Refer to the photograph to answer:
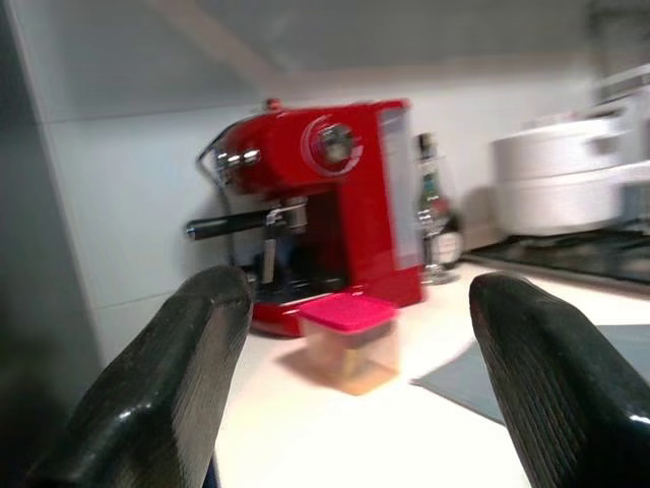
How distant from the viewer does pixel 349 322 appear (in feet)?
1.111

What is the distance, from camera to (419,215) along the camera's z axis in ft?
2.121

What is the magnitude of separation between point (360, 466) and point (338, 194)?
0.988ft

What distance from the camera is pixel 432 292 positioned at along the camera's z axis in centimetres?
62.5

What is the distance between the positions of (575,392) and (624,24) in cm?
122.0

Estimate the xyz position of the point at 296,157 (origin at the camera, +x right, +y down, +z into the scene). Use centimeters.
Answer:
(-3.7, -9.7, 45.2)

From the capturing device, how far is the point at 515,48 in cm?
84.7

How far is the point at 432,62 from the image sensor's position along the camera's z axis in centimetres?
79.2

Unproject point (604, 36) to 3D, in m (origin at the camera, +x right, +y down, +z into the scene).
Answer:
(0.625, -0.477, 0.927)

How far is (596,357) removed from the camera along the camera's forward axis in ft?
0.205

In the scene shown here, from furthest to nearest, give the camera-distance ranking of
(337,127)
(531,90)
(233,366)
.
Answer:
(531,90)
(337,127)
(233,366)

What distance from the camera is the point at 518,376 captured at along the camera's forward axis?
7.6 centimetres

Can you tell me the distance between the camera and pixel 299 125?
1.478ft

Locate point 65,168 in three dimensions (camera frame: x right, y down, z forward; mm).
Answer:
(-362, -106, 556)

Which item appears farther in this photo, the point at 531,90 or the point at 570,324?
the point at 531,90

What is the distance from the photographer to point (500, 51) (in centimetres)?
83.6

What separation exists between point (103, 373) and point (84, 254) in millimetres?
590

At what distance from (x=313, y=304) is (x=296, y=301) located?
8.4 centimetres

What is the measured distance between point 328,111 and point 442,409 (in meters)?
0.330

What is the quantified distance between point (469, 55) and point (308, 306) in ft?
2.212

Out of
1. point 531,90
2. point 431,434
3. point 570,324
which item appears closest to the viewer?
point 570,324

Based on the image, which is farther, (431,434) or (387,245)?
(387,245)
